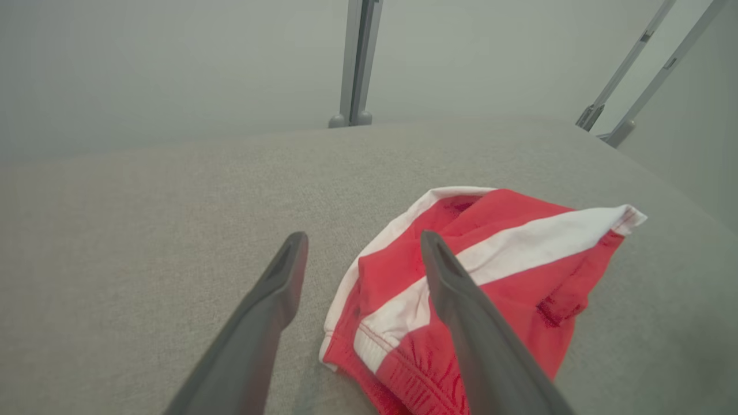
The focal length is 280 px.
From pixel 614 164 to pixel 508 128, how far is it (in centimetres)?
18.9

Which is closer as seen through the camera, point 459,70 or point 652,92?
point 459,70

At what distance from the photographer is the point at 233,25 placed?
47.3 centimetres

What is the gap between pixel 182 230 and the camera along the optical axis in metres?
0.231

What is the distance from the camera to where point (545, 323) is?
207mm

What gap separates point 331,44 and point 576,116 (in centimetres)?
100.8

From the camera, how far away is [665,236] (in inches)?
13.35

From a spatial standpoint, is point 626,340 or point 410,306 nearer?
point 410,306

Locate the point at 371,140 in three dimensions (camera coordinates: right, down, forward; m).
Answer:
(0.002, -0.109, 0.380)

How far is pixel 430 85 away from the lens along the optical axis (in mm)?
728

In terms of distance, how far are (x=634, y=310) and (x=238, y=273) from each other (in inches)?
13.64

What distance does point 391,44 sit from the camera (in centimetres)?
61.9

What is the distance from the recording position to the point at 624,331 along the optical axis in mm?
235

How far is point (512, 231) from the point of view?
0.222 metres

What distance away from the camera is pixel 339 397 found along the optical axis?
6.68 inches

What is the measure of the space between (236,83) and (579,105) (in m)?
1.156

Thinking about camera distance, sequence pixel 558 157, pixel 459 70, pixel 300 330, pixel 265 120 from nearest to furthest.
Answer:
pixel 300 330 < pixel 558 157 < pixel 265 120 < pixel 459 70

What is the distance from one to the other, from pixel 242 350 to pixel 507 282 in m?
0.198

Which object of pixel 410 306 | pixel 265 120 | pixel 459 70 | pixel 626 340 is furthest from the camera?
pixel 459 70

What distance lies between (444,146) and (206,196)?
0.983 feet

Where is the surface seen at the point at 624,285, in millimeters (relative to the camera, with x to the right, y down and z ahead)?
(250, 63, 268)

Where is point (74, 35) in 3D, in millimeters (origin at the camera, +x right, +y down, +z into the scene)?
(-443, -280, 390)
